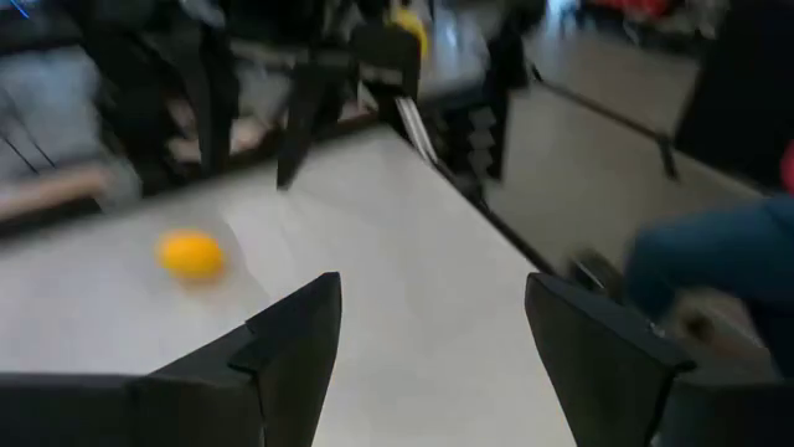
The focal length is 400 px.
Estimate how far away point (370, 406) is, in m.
0.321
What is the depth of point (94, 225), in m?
0.540
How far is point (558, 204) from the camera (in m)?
1.783
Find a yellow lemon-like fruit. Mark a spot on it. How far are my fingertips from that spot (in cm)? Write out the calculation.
Where the fingertips would meet: at (437, 298), depth: about 11.0 cm
Yellow lemon-like fruit: at (189, 248), depth: about 42.8 cm
Ahead = object depth - fingertip depth = 42.8 - 11.0 = 31.8 cm
Right of the fingertips: about -23.6 cm
Down from the fingertips: about 0.4 cm
Total distance = sqrt(ahead^2 + right^2 + down^2) = sqrt(31.8^2 + (-23.6)^2 + 0.4^2) = 39.6 cm
